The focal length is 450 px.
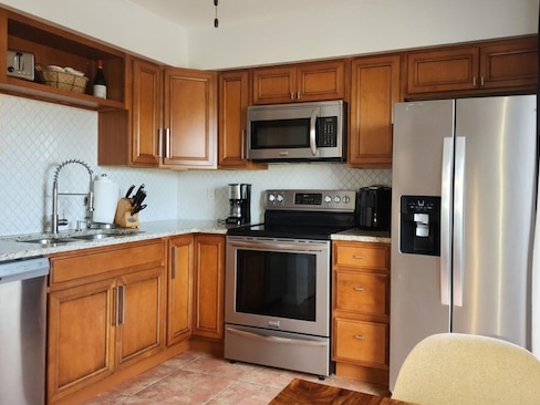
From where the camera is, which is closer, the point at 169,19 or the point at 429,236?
the point at 429,236

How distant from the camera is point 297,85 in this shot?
131 inches

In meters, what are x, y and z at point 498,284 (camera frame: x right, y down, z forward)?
(1.20, 0.43, 2.34)

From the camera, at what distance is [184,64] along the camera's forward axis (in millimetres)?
3680

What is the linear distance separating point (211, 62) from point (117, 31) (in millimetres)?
783

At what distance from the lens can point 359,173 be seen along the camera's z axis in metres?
3.41

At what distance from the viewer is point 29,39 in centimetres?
285

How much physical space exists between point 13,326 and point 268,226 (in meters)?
1.85

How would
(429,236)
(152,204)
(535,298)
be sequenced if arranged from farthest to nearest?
(152,204) > (429,236) > (535,298)

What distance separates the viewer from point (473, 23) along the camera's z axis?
274 cm

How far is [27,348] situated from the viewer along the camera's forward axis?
223cm

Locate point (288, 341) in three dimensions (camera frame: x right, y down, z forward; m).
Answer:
(0.12, 0.92, 3.03)

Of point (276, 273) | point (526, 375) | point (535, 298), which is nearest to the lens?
point (526, 375)

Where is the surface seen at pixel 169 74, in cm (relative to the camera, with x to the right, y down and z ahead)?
(-77, -98, 348)

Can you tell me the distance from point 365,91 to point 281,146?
72cm

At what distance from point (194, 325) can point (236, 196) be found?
1049mm

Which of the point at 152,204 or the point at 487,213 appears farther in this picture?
the point at 152,204

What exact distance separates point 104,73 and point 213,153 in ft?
3.17

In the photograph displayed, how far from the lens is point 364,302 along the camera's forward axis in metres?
2.86

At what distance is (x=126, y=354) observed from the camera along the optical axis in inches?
112

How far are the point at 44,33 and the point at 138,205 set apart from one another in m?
1.25

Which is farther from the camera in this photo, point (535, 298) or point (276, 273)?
point (276, 273)

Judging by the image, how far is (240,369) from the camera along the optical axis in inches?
123
